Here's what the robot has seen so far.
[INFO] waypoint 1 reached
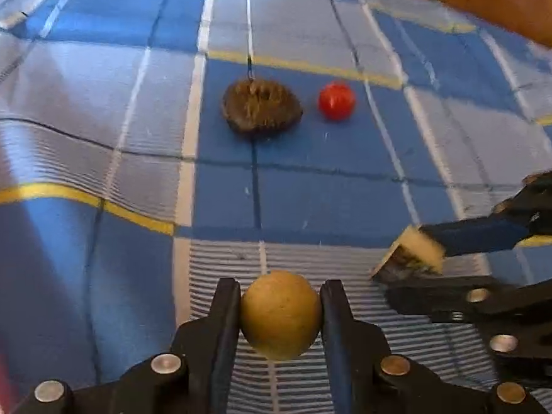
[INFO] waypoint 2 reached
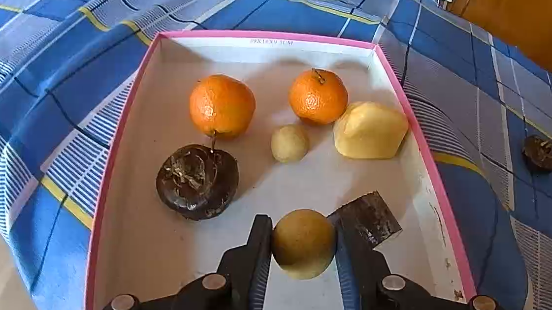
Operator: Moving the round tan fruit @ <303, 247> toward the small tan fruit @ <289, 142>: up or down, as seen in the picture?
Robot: Up.
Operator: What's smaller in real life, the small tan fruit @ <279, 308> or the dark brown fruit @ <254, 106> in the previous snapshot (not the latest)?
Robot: The small tan fruit.
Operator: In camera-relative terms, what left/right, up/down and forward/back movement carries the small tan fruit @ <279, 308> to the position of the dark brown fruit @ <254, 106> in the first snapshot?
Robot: Left: 1.4 cm, then up: 8.2 cm, then forward: 11.6 cm.
